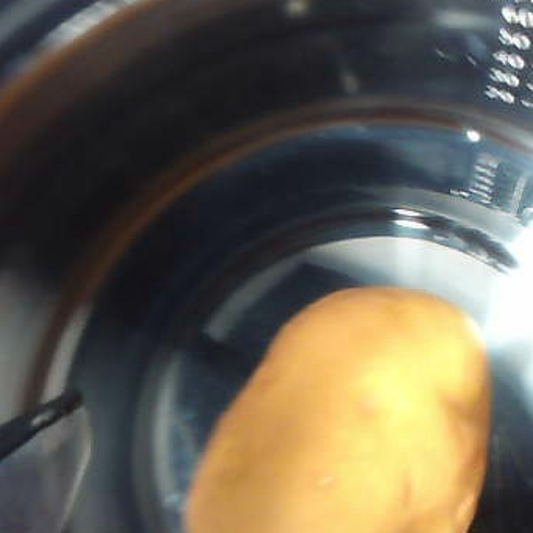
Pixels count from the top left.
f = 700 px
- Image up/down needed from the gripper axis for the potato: Down.
